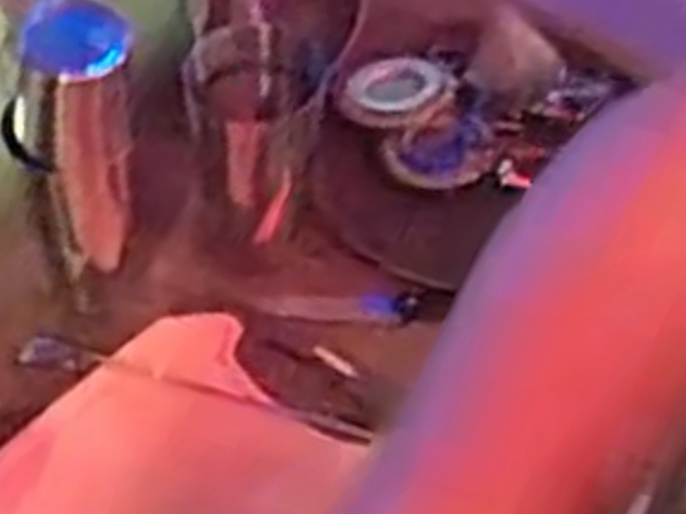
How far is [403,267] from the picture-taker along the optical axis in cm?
114.2

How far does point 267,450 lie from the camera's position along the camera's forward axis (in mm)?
1027

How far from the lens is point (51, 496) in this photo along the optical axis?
0.990 metres

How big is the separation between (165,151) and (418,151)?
19.6 centimetres

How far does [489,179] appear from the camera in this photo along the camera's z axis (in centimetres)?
117.5

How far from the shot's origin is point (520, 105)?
47.71 inches

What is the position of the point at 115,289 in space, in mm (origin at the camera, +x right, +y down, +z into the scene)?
(-166, 23, 1080)

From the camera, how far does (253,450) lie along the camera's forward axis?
1.025 m

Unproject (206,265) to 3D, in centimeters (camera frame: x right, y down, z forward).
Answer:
(-10.2, 0.6, 110.7)

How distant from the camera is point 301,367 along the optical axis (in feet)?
3.436

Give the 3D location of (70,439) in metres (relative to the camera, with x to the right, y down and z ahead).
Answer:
(-0.187, 0.125, 1.006)

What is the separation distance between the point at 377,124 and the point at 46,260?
290mm

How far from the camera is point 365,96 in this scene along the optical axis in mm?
1200

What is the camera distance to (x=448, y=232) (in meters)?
1.157

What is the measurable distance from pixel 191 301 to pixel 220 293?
22 millimetres
